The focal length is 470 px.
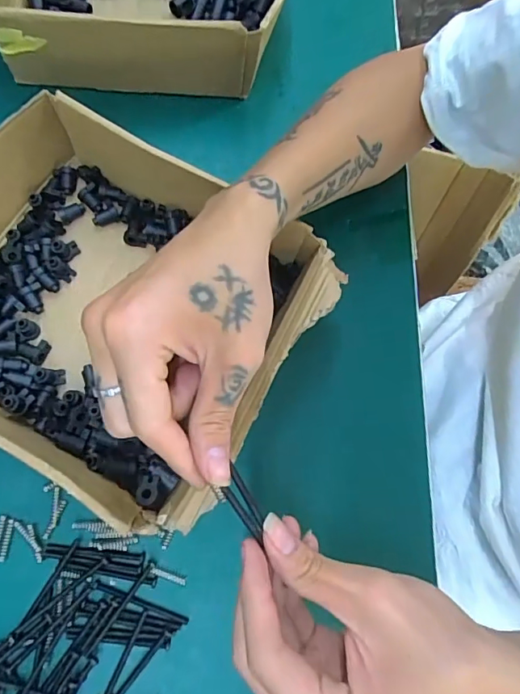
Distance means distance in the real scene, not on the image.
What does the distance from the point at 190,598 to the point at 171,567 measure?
0.021 m

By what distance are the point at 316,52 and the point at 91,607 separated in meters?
0.485

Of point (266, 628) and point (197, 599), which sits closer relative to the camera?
point (266, 628)

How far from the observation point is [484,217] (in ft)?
1.898

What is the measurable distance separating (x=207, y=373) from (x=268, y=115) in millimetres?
289

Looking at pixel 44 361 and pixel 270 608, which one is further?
pixel 44 361

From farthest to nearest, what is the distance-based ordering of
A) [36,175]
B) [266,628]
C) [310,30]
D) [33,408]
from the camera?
[310,30]
[36,175]
[33,408]
[266,628]

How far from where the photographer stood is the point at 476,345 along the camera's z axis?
440 millimetres

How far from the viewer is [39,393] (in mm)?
303

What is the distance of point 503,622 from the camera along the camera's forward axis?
0.413 metres

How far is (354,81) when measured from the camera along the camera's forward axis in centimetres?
30.1

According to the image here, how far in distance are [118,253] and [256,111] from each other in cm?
17.8

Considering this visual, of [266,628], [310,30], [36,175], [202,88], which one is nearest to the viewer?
[266,628]

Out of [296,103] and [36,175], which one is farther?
[296,103]

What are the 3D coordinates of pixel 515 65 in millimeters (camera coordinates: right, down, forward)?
(145, -164, 272)

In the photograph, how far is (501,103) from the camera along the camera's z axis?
288 millimetres

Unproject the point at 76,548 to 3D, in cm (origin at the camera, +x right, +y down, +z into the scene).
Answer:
(-11.7, 12.4, 29.2)

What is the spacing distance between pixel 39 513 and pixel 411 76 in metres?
0.376

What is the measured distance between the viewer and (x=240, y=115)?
0.398 meters

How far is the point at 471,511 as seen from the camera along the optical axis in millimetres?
408

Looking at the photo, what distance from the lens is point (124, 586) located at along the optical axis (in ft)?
0.956

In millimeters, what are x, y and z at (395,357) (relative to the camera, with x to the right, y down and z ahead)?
(101, 6, 369)

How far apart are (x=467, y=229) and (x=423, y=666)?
52.5cm
